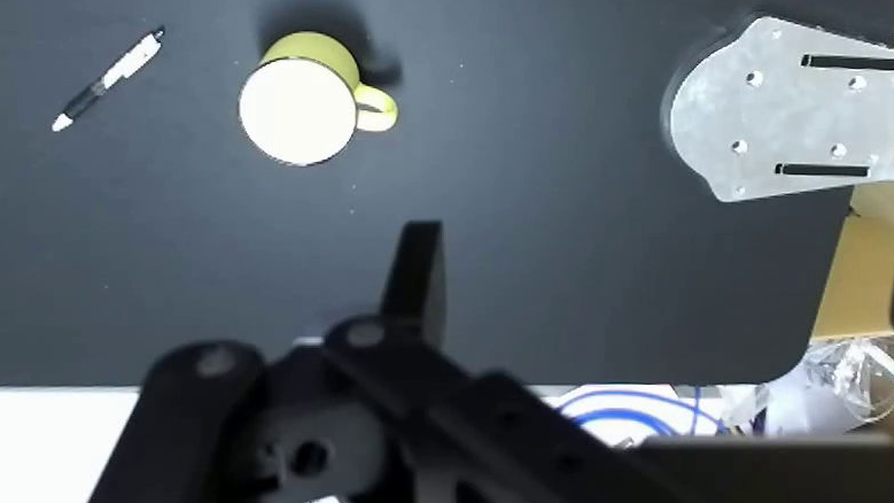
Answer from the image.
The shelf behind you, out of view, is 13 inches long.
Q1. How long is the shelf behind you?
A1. The shelf behind me is 13 inches long.

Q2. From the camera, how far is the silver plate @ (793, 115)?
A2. The camera is 31.4 inches from the silver plate @ (793, 115).

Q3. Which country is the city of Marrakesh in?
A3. Marrakesh is in Morocco.

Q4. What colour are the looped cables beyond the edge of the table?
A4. The looped cables are blue.

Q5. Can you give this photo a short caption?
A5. A robot gripper hovers over a dark table holding a mug, a pen and a metal plate.

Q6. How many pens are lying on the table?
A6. There is one pen on the table.

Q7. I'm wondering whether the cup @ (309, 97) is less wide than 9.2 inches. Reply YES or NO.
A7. YES

